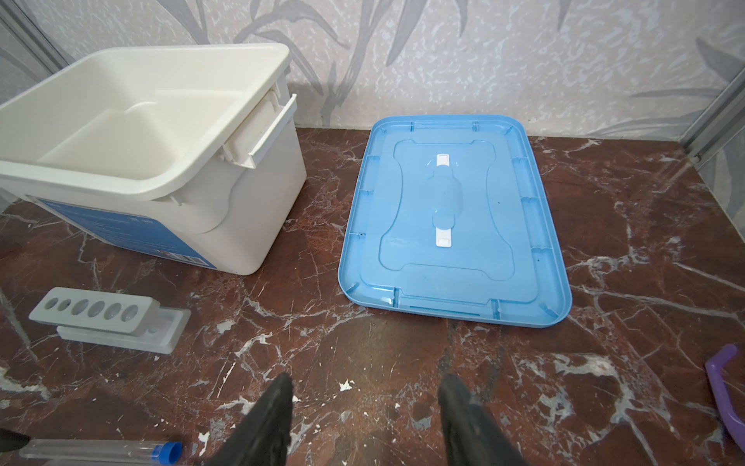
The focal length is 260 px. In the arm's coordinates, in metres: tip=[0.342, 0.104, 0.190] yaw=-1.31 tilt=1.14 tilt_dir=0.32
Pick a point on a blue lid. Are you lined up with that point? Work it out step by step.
Blue lid: at (451, 243)
Where the gripper would land, going straight down: (387, 428)
Error right in the image ≈ 0.091 m
Error up in the image ≈ 0.175 m
Image right, in the arm's axes = (cos(yaw), sin(yaw)) = (cos(-1.31), sin(-1.31)) = (0.258, -0.966)
Image up, in the arm's axes = (-sin(yaw), cos(yaw)) = (0.966, 0.258)
Move = error right × image right + error up × image up = 0.091 × (0.258, -0.966) + 0.175 × (0.966, 0.258) = (0.193, -0.043) m
Target = tip + move = (0.342, 0.104) + (0.193, -0.043) = (0.535, 0.061) m
Length of the move = √(0.193² + (-0.043)²) = 0.198 m
Lined up (within 0.02 m)? 0.198 ≥ 0.02, so no
